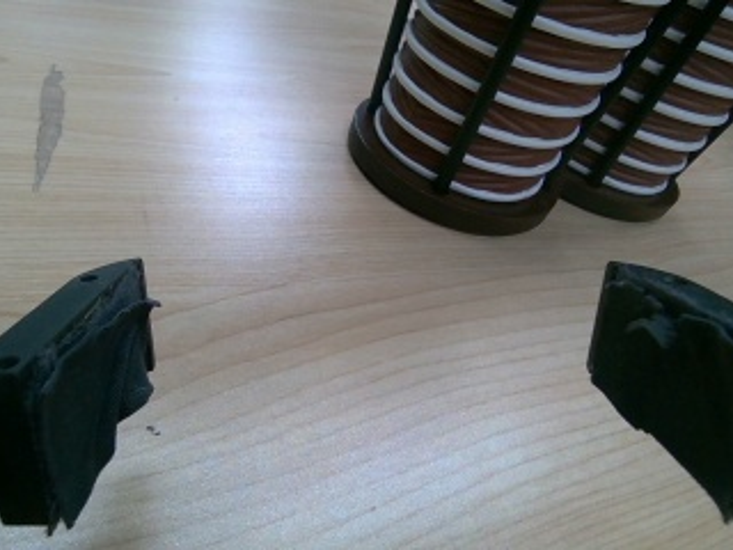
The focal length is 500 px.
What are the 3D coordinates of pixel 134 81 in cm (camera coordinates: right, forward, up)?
(-11.3, 23.1, 9.4)

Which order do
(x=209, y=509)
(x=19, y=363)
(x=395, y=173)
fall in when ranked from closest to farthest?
1. (x=19, y=363)
2. (x=209, y=509)
3. (x=395, y=173)

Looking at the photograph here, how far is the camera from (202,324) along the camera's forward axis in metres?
0.15

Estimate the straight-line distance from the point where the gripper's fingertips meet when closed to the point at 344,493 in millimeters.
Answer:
49

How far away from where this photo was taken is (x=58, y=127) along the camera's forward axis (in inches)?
7.50

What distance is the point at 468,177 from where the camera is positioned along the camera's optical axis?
21.4cm

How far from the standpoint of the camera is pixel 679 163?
10.55 inches

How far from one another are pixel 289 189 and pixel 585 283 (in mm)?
134

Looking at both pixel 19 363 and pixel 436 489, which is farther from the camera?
pixel 436 489

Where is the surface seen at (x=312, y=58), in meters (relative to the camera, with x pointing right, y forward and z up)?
(-0.035, 0.312, 0.137)

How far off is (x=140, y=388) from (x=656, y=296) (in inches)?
3.51

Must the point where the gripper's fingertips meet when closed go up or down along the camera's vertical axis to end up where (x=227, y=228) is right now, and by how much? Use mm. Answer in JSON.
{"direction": "up", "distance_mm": 25}

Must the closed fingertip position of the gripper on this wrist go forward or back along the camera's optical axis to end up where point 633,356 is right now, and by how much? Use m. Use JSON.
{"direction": "back", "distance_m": 0.026}

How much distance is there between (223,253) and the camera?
170 millimetres

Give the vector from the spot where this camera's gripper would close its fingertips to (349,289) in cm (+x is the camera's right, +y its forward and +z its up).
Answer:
(-0.5, 6.3, 0.2)

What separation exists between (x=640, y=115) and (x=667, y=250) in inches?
2.86

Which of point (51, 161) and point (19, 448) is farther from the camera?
point (51, 161)

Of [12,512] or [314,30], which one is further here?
[314,30]

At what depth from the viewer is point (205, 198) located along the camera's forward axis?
0.19 m

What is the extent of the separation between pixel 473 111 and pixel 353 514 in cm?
14.7

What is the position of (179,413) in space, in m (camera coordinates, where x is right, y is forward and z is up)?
(-0.049, 0.126, -0.036)

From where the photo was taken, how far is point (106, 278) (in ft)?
0.26

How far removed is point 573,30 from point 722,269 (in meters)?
0.17

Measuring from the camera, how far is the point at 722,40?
22.2 centimetres

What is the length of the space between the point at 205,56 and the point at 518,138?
0.18 metres

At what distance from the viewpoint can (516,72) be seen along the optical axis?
184 millimetres

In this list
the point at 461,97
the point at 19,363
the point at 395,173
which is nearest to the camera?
the point at 19,363
